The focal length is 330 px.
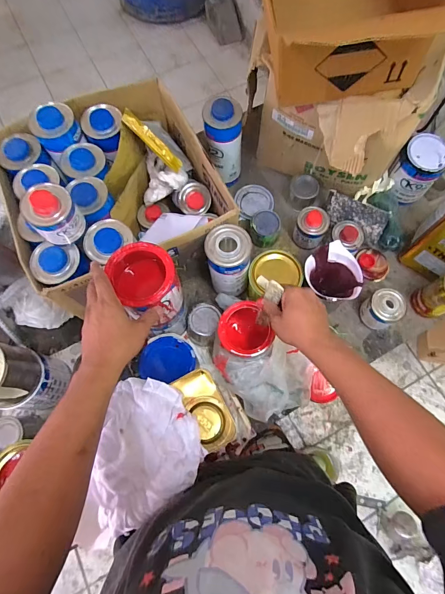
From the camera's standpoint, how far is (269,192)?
84.6 centimetres

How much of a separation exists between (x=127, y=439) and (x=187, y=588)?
0.19 meters

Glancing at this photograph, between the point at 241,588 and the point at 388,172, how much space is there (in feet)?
2.75

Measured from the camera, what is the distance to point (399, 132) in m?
0.66

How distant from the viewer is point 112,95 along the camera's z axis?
0.70m

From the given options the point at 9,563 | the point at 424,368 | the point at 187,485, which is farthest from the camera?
the point at 424,368

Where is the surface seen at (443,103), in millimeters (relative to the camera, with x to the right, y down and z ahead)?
(688, -601, 971)

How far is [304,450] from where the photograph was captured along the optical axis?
1.33 m

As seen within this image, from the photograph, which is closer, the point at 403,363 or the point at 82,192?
the point at 82,192

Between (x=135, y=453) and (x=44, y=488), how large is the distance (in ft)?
0.38

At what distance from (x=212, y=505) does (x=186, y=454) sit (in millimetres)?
87

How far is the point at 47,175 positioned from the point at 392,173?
29.94 inches

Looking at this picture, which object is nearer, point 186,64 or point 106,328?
point 106,328

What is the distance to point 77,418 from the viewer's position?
36.0 cm

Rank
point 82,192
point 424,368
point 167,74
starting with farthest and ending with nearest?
point 167,74 → point 424,368 → point 82,192

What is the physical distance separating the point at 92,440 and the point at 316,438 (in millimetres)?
1185

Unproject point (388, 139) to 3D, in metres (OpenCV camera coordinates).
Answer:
(0.345, -0.325, 0.655)

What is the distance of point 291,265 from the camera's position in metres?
0.63

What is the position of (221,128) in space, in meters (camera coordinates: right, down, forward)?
(-0.002, -0.356, 0.684)

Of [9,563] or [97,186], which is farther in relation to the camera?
[97,186]

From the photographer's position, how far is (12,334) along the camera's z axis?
728mm

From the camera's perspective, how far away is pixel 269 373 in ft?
2.02

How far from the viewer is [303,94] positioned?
561 mm
